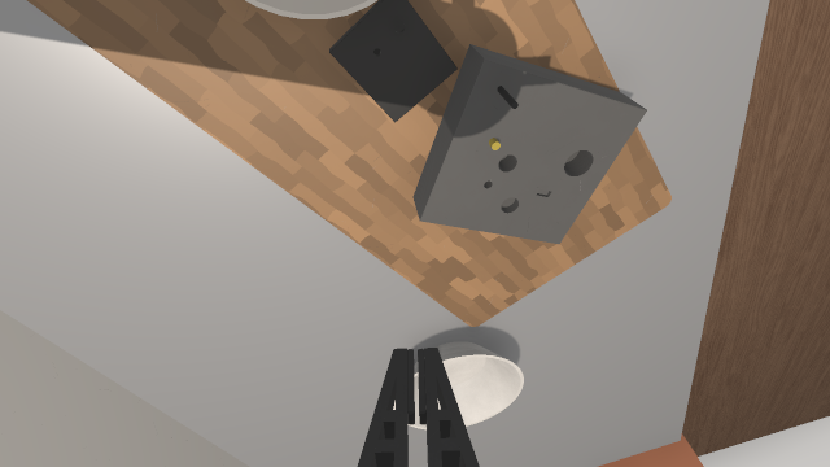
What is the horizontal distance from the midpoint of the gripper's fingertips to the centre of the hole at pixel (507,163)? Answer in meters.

0.14

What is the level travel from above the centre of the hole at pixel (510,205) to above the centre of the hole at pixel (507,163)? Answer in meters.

0.04

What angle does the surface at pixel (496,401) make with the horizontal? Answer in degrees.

53

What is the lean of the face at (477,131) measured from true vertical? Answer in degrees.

90

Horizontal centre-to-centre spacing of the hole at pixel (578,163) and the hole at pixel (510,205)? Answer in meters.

0.07

